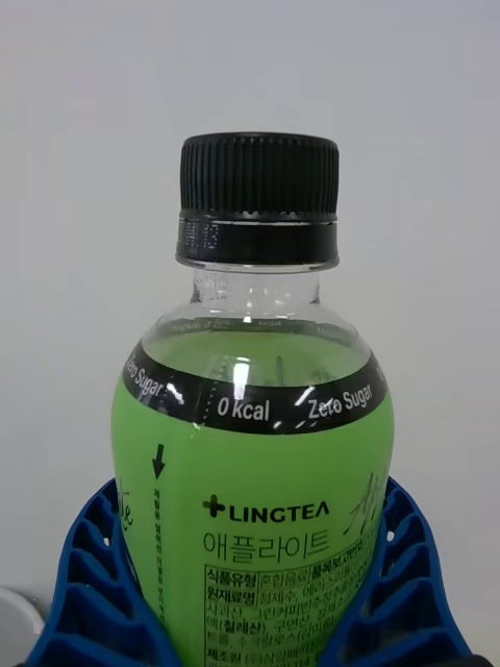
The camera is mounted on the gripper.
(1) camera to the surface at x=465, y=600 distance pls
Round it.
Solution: around 22 centimeters
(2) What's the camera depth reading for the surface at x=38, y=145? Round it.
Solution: around 21 centimeters
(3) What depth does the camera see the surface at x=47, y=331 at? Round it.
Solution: around 22 centimeters
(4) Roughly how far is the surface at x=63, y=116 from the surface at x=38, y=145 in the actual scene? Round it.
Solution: around 2 centimeters
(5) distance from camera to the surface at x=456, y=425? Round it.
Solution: around 21 centimeters
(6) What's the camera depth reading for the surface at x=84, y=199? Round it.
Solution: around 21 centimeters
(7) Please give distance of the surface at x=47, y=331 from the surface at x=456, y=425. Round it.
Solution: around 22 centimeters
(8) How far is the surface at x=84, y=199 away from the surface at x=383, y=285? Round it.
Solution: around 16 centimeters
